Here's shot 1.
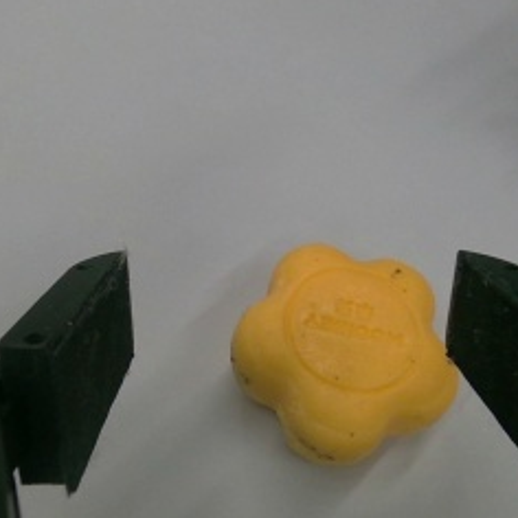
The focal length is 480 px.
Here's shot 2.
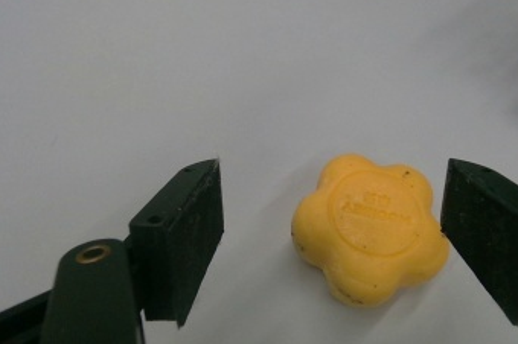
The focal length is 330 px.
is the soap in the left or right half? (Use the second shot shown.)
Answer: right
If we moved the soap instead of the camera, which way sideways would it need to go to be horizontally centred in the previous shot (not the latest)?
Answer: left
